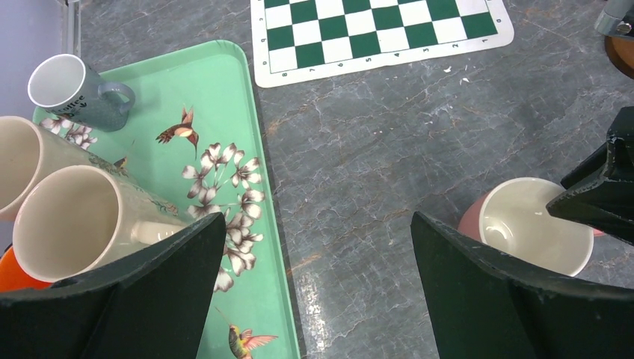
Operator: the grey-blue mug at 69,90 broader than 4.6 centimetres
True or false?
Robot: True.
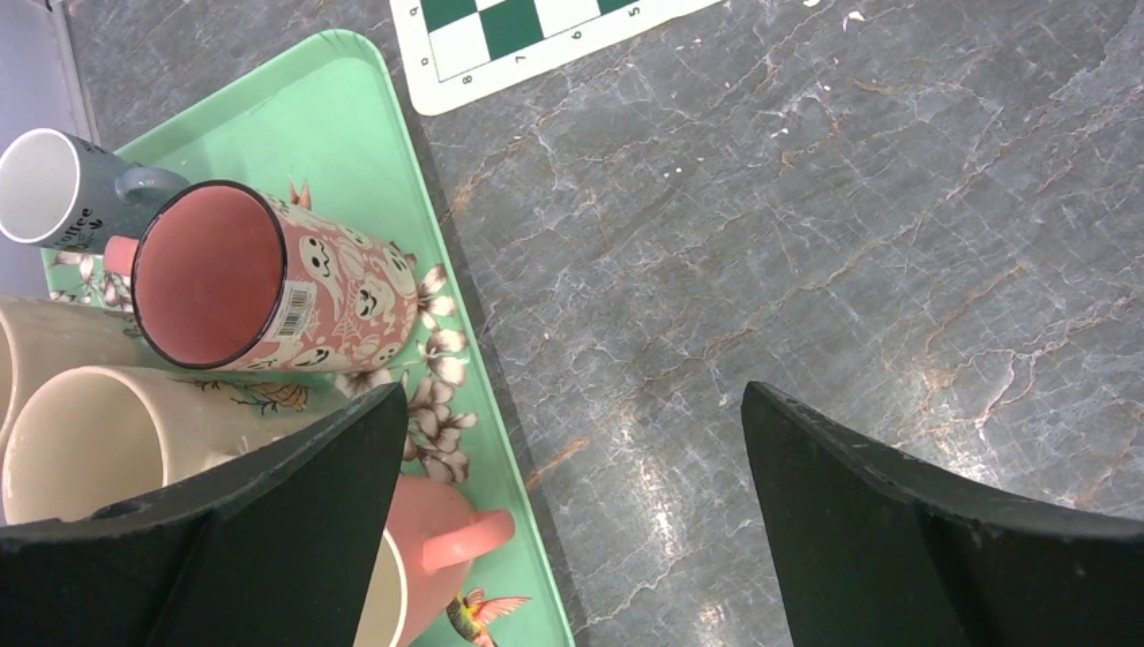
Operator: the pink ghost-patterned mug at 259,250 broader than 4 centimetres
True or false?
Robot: True.
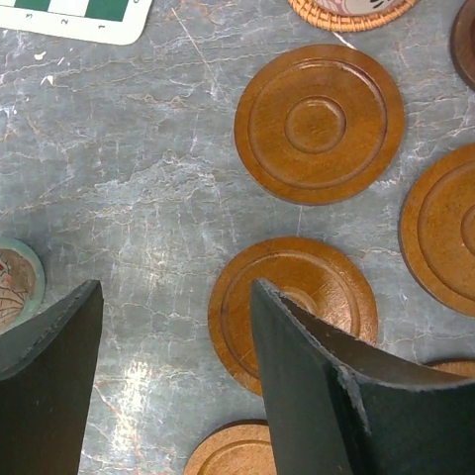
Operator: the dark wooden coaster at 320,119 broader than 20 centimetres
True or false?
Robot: False.
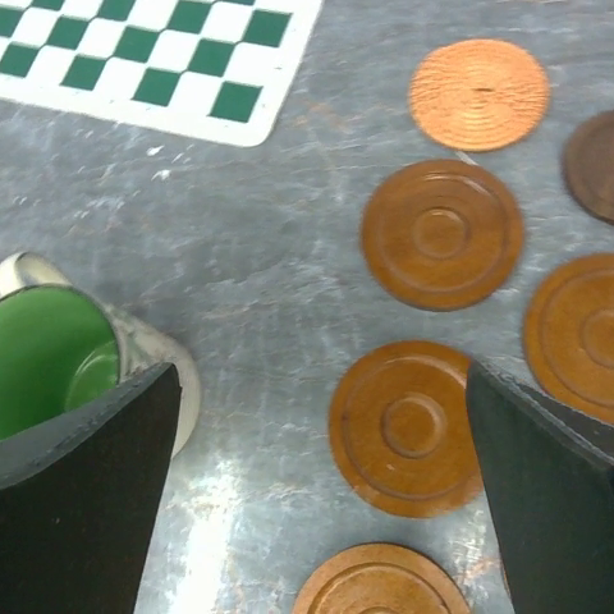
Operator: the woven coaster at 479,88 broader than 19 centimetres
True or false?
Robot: False.
